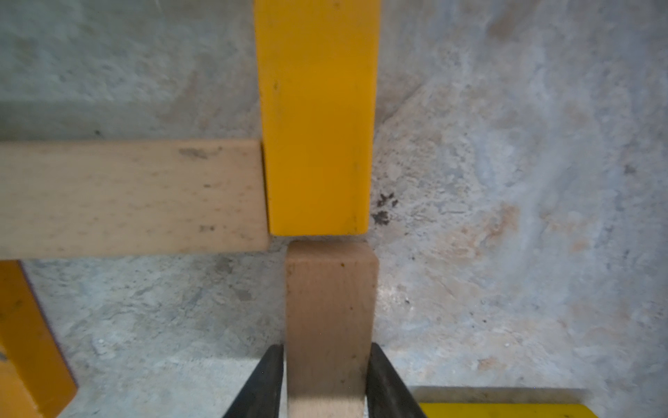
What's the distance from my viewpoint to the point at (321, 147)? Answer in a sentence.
Along the camera's viewing axis, the point at (321, 147) is 2.4in out.
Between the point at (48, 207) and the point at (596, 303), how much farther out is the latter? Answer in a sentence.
The additional distance from the camera to the point at (596, 303), beyond the point at (48, 207), is 1.3in.
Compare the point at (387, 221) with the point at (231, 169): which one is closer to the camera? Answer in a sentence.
Comparing how far the point at (387, 221) and the point at (231, 169) are from the camera, the nearer is the point at (231, 169).
